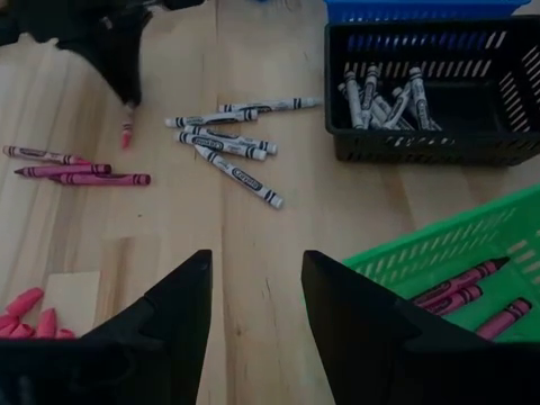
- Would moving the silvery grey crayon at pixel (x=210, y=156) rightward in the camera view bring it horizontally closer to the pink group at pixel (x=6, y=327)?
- no
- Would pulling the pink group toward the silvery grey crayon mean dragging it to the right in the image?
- yes
